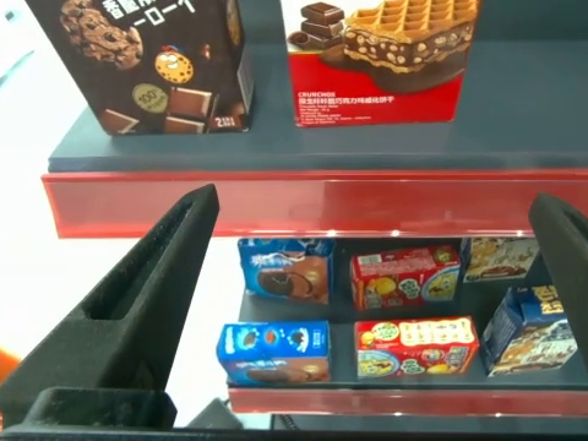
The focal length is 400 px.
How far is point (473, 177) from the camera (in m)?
0.248
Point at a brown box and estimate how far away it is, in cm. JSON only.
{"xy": [152, 53], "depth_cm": 25.0}
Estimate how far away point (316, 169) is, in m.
0.261
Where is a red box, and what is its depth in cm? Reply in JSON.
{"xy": [430, 344], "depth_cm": 50.6}
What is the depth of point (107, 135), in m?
0.280
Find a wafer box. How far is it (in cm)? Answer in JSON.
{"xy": [379, 50], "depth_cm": 24.3}
